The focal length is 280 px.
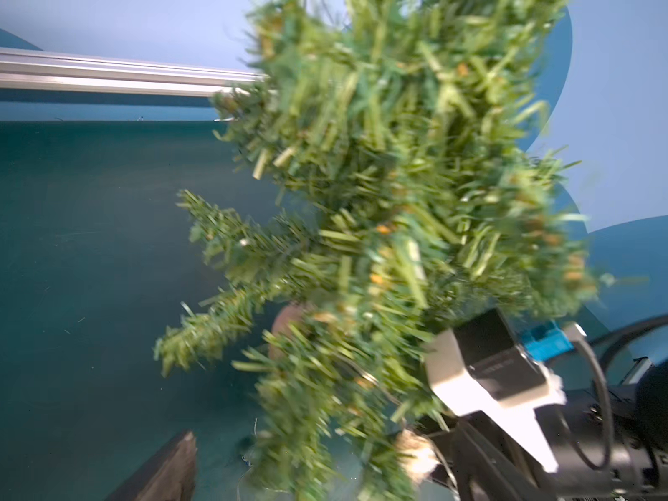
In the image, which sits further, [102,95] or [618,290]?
[618,290]

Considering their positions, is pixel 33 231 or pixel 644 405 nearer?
pixel 644 405

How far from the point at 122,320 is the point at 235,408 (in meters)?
0.150

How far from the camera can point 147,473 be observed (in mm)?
67

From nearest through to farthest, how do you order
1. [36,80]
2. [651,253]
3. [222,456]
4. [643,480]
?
[643,480] < [222,456] < [36,80] < [651,253]

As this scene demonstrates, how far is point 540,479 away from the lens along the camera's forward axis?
0.526ft

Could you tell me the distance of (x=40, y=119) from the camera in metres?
0.385

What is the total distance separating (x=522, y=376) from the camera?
0.437 feet

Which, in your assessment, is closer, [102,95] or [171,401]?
[171,401]

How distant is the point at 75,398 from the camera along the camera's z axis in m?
0.242

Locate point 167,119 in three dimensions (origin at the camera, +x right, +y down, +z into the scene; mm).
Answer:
(-279, -203, 471)

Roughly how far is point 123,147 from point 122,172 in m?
0.048

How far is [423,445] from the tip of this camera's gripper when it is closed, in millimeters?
109

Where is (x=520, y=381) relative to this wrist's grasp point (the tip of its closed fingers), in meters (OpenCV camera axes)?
(0.093, 0.002, 0.042)

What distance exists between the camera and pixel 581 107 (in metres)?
0.585

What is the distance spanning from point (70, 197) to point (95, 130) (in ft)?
0.403

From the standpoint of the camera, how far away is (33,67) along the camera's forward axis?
1.114 ft

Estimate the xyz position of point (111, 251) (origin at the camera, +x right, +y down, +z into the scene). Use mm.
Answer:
(-265, 2, 324)

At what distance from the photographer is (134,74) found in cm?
40.4

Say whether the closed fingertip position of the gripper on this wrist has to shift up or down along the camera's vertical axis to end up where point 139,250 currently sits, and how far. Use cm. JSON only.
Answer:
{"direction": "up", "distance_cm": 5.6}

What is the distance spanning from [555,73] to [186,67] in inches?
27.48

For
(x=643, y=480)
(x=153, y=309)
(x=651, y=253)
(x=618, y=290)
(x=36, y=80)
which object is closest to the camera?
(x=643, y=480)

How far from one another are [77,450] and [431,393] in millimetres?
300

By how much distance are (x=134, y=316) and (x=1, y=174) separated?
242mm

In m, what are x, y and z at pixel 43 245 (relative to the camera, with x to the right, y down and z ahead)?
(-0.326, -0.005, 0.302)

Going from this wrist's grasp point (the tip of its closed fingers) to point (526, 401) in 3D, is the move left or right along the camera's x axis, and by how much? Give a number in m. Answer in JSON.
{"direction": "right", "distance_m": 0.098}

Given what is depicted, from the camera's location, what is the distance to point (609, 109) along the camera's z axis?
1.819ft
